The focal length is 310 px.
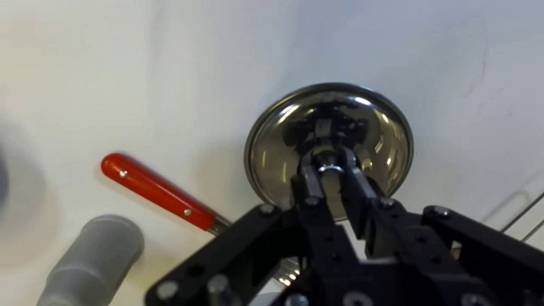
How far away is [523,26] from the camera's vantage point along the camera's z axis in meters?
0.21

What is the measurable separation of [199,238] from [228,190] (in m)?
0.05

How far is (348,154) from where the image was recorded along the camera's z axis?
173 millimetres

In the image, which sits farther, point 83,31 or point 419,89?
point 419,89

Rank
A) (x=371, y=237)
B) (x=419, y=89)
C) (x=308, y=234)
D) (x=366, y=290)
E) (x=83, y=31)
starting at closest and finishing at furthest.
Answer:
1. (x=366, y=290)
2. (x=308, y=234)
3. (x=371, y=237)
4. (x=83, y=31)
5. (x=419, y=89)

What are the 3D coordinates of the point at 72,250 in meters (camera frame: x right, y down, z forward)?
(-0.127, 0.061, 0.197)

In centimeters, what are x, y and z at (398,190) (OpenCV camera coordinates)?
(9.6, 2.8, 23.8)

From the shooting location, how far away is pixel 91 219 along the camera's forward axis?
23.0 centimetres

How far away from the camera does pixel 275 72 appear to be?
0.21 meters

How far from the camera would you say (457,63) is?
21.4 cm

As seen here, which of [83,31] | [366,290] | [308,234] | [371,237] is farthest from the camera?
[83,31]

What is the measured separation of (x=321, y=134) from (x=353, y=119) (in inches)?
0.83

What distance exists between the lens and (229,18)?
0.649 ft

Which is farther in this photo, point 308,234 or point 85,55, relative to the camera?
point 85,55

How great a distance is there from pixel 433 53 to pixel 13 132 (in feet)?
0.94

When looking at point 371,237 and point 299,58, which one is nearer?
point 371,237

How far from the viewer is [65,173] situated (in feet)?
0.72

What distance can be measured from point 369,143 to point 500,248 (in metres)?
0.10

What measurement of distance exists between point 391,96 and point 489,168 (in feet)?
0.33

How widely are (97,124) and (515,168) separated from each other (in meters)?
0.31

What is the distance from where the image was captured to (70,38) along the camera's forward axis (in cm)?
19.6

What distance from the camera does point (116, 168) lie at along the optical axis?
0.689ft

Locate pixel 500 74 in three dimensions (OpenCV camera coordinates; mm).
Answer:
(158, -56, 217)
